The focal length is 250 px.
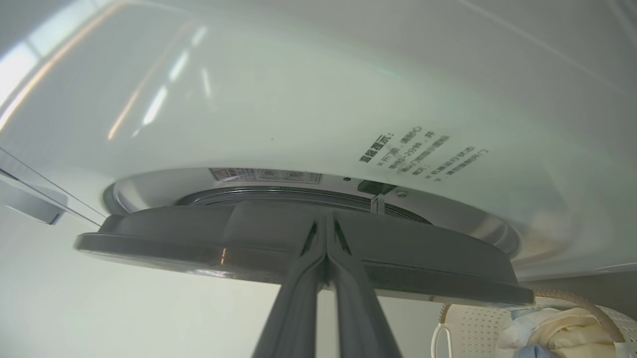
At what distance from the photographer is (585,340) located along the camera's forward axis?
1.036 ft

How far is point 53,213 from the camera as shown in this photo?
0.249 metres
